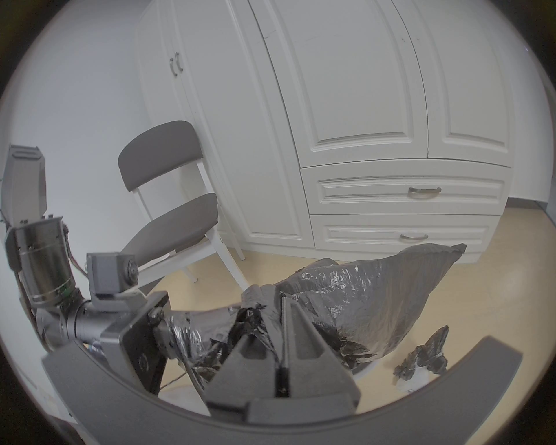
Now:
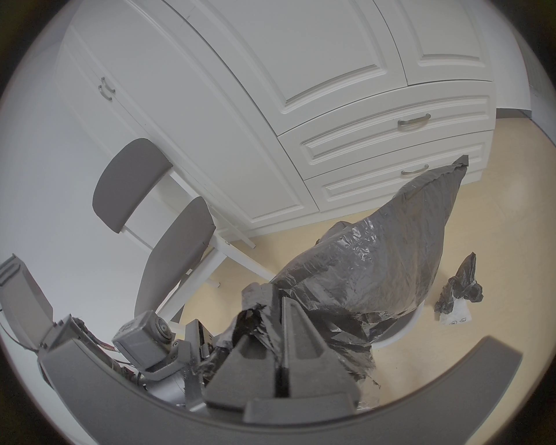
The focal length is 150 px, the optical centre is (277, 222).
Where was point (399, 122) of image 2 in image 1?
[410, 189]
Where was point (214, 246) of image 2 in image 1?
[209, 238]
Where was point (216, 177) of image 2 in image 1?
[235, 183]
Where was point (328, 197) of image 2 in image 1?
[327, 238]
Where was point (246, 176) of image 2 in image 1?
[261, 191]
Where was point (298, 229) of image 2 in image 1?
[290, 258]
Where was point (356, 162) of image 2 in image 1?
[362, 214]
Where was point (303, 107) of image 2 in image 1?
[330, 151]
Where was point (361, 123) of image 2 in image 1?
[376, 180]
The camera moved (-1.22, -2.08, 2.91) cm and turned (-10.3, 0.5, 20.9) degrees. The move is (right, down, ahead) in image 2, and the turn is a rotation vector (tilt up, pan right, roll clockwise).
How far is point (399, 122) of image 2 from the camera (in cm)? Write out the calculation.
In image 1: (410, 189)
Lens distortion: too large to triangulate
Depth ≈ 29.5 cm
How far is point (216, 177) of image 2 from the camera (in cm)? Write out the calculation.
In image 1: (235, 183)
Lens distortion: small
Corrected for the turn = (235, 183) rotated by (10.3, -0.5, -20.9) degrees = (214, 172)
Shift in y = 172 - 177 = -5 px, too small to triangulate
Depth ≈ 56.8 cm
